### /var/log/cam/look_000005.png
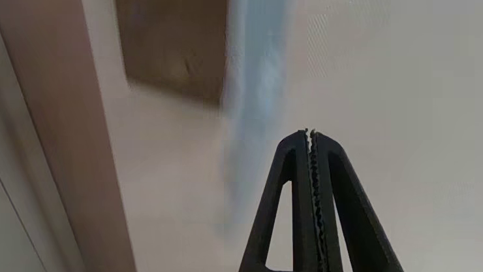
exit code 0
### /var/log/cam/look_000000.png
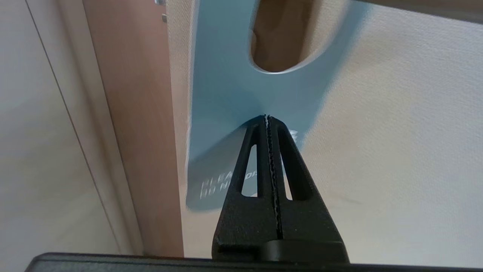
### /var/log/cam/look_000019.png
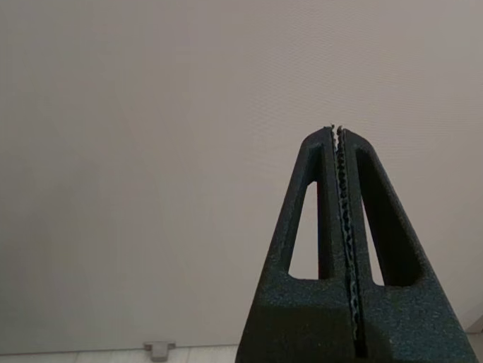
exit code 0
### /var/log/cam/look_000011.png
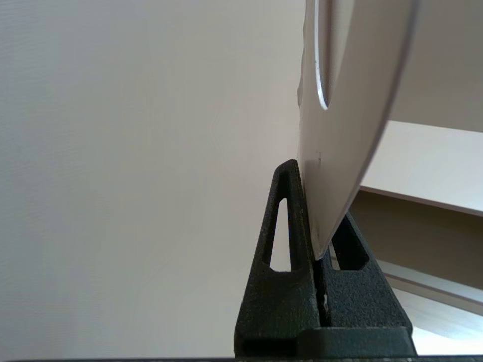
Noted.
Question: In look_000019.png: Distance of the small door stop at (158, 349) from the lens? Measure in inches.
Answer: About 31.6 inches

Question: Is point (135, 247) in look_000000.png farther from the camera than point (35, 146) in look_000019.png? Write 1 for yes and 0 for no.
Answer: 1

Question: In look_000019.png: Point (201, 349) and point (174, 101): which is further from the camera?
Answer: Point (201, 349)

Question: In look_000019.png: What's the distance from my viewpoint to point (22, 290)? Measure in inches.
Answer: About 26.7 inches

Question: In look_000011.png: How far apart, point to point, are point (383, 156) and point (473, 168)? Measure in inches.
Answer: About 11.2 inches

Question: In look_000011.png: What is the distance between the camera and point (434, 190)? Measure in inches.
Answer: About 36.7 inches

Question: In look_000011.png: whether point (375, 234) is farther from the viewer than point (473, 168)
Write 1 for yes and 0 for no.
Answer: 1

